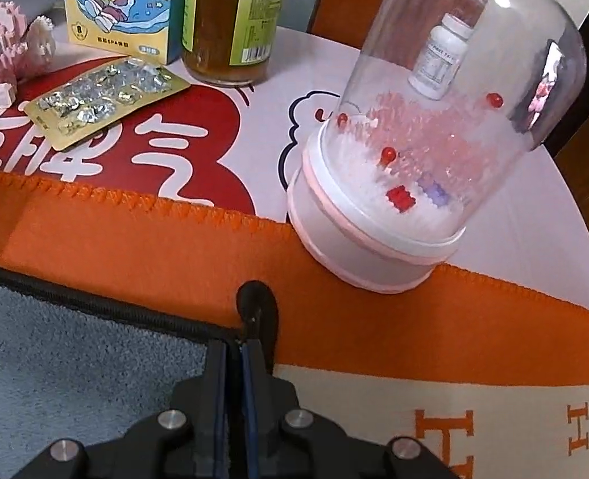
From the viewpoint of this shot, is the surface at (145, 188) under 9 centimetres away? Answer: No
Nearer to camera: the surface at (227, 38), or the towel at (3, 369)? Answer: The towel at (3, 369)
how far away is the surface at (382, 339) from the camera in this shot
Roughly is fine. Don't use digits. Answer: Eighteen centimetres
The surface at (30, 387) closer than 6 centimetres to the lens? Answer: No
In this picture, how far from the camera is the surface at (297, 202)? Roughly is fine. Don't use digits. Answer: Nineteen centimetres
Say the depth of the surface at (204, 62). Roughly is fine. Don't use digits. Answer: Twenty-four centimetres
What's the straight distance from the towel at (3, 369) over to the surface at (204, 62)? Roughly is fine. Don't use digits. Answer: Twenty-four centimetres
Let me know whether the surface at (132, 71) is farther from the camera than 50 centimetres. Answer: No
